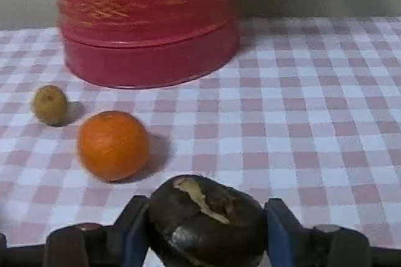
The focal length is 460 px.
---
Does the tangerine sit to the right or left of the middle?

left

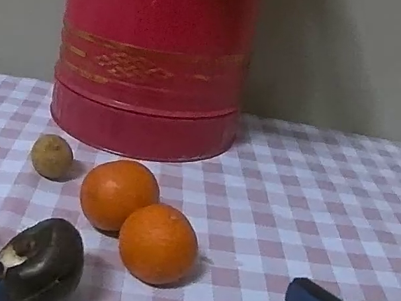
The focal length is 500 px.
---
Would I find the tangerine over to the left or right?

left

